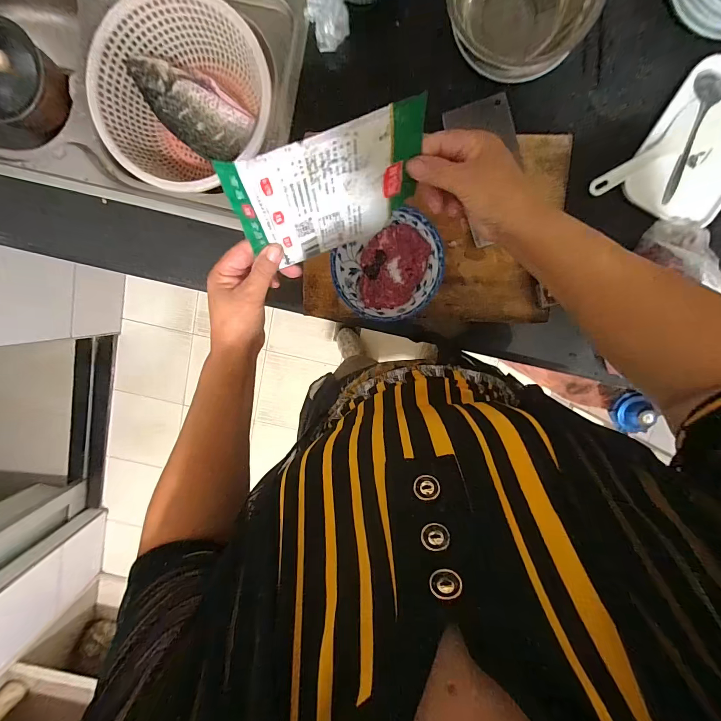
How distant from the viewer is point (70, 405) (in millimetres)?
1350

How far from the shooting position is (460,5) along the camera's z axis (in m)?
0.430

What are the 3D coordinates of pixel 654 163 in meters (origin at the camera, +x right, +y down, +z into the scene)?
(0.409, -0.274, 0.473)

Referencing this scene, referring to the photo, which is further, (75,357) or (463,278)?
(75,357)

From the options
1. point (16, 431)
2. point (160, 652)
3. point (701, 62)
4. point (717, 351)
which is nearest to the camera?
point (160, 652)

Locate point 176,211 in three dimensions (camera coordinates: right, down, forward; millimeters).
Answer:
(-292, -235, 538)

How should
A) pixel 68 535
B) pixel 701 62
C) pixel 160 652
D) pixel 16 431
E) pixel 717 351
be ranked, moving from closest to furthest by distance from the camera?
pixel 160 652 → pixel 717 351 → pixel 701 62 → pixel 16 431 → pixel 68 535

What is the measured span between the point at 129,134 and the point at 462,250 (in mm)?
568

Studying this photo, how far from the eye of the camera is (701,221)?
48.4 centimetres

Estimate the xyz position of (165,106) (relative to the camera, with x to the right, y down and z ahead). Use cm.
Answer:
(-30.8, -40.2, 53.6)

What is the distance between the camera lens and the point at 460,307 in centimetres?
52.2

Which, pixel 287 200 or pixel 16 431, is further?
pixel 16 431

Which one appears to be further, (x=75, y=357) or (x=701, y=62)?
(x=75, y=357)

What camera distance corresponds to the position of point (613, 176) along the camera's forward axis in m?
0.475

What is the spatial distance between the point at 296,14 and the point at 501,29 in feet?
0.927

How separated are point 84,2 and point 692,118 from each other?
87.7cm

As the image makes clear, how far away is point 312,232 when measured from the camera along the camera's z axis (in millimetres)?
318

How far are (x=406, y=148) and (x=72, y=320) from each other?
1.274 m

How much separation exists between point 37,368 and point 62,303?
13.08 inches

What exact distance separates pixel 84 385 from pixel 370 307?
140.5 cm

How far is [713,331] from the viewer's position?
22.8cm

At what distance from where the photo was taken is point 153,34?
1.693 ft

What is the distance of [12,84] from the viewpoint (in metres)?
0.599
